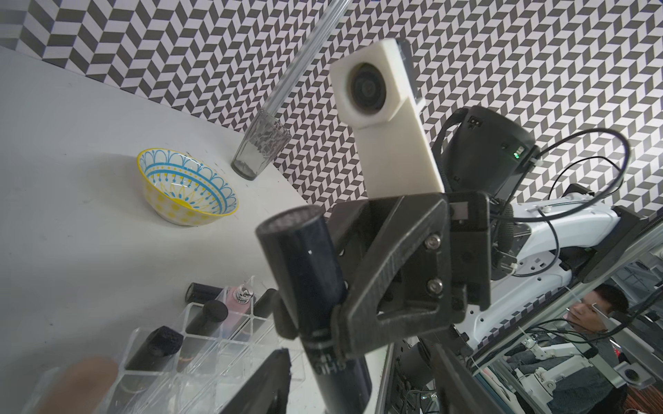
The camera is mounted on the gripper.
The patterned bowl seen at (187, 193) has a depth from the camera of 36 centimeters.
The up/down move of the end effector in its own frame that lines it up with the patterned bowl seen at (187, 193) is 4 centimeters down.
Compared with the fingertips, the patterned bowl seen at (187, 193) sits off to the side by 25 centimeters to the left.
